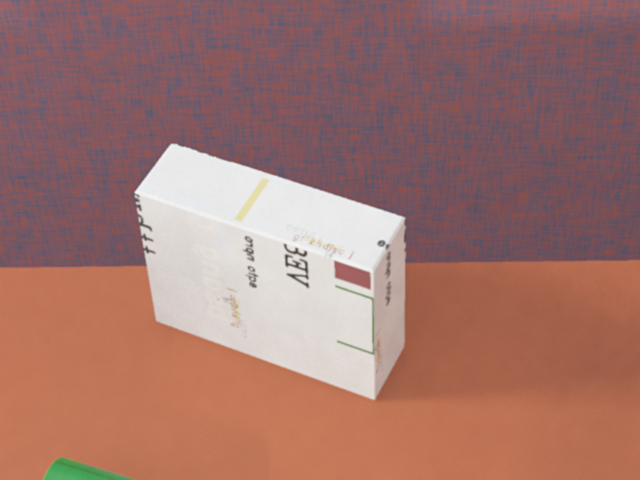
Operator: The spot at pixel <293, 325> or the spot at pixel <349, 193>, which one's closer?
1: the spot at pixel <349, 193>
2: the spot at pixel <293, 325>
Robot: 2
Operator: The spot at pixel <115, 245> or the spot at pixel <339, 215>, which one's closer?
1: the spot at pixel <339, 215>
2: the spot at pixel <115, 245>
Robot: 1
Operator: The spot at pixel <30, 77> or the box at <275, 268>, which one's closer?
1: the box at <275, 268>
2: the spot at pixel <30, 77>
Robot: 1
